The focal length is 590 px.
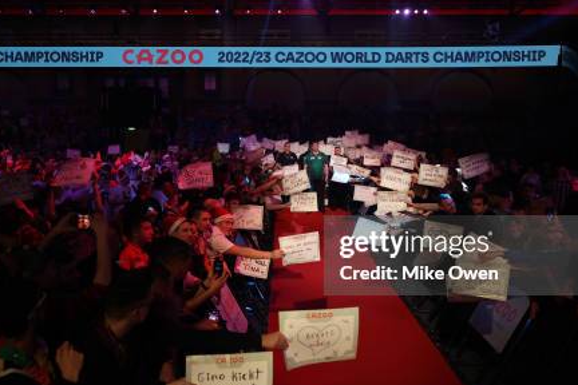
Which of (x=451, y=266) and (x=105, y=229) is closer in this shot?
(x=105, y=229)

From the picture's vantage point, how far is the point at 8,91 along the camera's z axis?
84.9 ft

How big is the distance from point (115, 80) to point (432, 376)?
23.7 m

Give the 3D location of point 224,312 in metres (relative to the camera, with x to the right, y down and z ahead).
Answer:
(-0.51, 0.94, 4.68)

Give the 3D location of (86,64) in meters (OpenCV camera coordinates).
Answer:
(-3.82, -2.41, 10.85)

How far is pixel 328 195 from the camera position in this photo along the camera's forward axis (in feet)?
47.7

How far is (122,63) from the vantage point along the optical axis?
1095 centimetres

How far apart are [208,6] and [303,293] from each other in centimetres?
1877

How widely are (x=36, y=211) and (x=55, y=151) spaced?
1252 centimetres

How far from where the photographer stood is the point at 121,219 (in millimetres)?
5967

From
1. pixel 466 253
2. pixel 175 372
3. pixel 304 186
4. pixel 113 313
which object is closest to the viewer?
pixel 113 313

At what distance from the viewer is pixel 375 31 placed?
25.3 m

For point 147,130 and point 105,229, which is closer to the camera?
point 105,229

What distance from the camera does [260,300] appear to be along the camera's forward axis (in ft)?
23.4

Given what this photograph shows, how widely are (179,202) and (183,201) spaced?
114 millimetres

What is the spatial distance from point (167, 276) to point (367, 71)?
79.3 ft

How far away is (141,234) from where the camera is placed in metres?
4.73

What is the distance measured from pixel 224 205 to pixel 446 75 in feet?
69.0

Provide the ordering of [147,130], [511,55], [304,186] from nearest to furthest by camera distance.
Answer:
1. [304,186]
2. [511,55]
3. [147,130]

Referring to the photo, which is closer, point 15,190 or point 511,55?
point 15,190

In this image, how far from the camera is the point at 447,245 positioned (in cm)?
644

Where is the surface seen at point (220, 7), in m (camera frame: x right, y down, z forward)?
(-2.68, -7.22, 22.65)

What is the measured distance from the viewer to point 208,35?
2503cm
